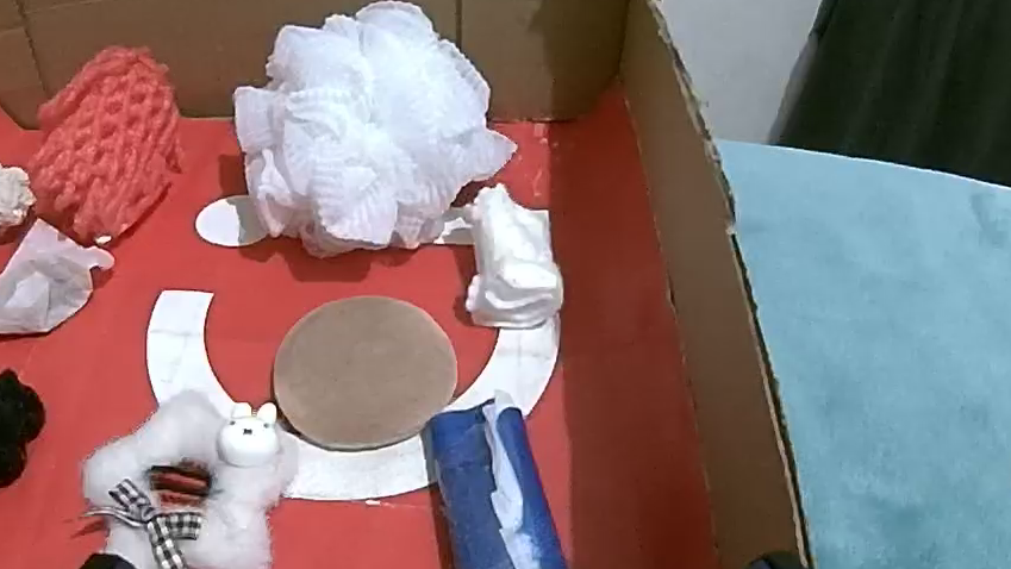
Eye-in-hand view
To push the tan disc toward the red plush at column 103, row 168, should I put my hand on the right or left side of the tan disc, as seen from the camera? right
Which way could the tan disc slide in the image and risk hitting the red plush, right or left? left
